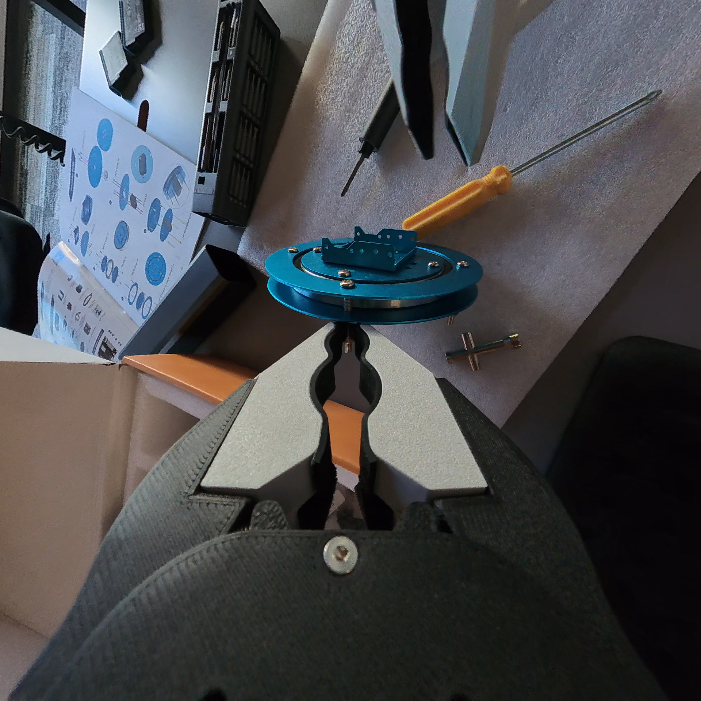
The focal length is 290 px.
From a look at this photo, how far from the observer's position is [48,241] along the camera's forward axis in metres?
1.258

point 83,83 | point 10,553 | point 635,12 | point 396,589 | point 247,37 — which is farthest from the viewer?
point 83,83

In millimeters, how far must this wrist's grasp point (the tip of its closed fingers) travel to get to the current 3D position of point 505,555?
116

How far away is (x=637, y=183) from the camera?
0.529ft

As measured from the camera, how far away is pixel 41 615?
1.014 feet

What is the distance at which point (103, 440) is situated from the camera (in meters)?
0.264

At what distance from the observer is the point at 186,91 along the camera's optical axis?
31.9 cm

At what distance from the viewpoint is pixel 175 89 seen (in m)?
0.327

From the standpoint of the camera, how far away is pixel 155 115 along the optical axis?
0.345 meters

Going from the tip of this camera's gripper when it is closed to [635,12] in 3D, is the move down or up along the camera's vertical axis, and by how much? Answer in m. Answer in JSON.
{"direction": "up", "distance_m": 0.167}

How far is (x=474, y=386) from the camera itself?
0.204 metres

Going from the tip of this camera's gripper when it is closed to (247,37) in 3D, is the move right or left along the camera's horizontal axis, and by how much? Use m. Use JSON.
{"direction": "left", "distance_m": 0.082}

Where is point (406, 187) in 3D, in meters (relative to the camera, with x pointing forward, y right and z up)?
(0.217, 0.041, 0.120)

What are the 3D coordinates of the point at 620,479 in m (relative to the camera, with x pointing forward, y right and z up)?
(0.157, 0.144, -0.069)

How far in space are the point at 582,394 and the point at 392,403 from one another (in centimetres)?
15.9

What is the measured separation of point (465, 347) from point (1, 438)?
35.6 cm

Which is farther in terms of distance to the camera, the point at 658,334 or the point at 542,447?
the point at 542,447

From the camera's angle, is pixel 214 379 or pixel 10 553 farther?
pixel 10 553

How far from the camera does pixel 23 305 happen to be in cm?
114.5

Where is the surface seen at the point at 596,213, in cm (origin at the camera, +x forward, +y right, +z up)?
(17.0, 14.2, 7.9)

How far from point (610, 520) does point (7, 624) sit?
57.0 centimetres

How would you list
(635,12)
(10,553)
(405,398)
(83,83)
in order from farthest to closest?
1. (83,83)
2. (10,553)
3. (635,12)
4. (405,398)

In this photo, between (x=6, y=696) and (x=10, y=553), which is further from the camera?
(x=10, y=553)

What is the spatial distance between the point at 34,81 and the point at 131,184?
282.2 cm

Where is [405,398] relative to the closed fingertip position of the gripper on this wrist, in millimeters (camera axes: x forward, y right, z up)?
(-65, 17, -29)

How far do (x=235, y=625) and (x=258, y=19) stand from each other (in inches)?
14.74

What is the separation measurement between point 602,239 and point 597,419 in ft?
0.337
